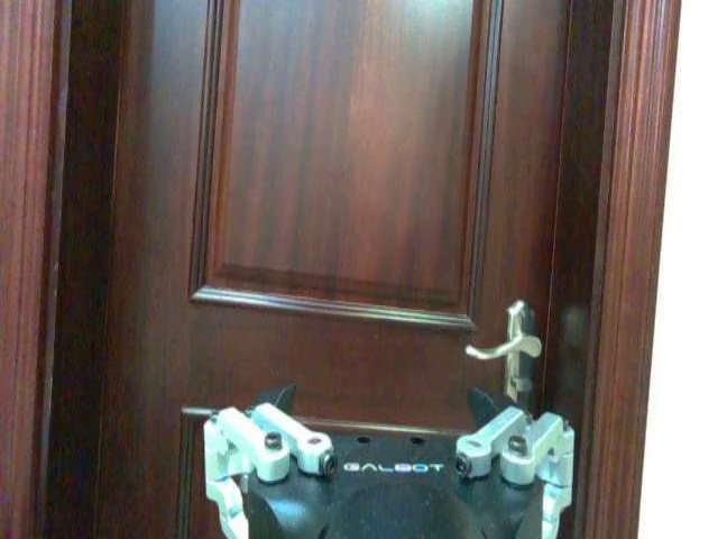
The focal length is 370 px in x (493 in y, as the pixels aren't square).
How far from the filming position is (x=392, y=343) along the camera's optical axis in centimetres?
57.0

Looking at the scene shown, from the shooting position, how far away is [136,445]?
0.54m

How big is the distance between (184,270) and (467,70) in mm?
495

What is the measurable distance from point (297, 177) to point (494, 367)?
381 millimetres

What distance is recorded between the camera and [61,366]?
0.46 metres

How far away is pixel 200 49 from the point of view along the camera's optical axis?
1.798 feet

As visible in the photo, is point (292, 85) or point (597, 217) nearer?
point (597, 217)

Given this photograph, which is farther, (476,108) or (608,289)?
(476,108)

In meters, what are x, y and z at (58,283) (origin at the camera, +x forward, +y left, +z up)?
(0.445, 0.372, -0.016)

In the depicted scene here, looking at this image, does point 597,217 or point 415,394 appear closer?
point 597,217

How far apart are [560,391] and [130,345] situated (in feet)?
2.10

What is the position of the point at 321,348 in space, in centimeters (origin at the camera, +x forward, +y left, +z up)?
(56.2, 6.6, -9.3)

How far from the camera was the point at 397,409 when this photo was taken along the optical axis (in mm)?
572

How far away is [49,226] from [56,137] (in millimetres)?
80

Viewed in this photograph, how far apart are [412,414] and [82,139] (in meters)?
0.54

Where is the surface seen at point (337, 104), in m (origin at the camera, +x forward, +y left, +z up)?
(0.568, 0.042, 0.188)

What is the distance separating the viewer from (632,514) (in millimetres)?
474

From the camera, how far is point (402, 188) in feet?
1.89

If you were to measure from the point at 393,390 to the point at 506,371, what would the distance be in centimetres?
18.1

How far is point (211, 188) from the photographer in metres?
0.55

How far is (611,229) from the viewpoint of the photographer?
490 mm
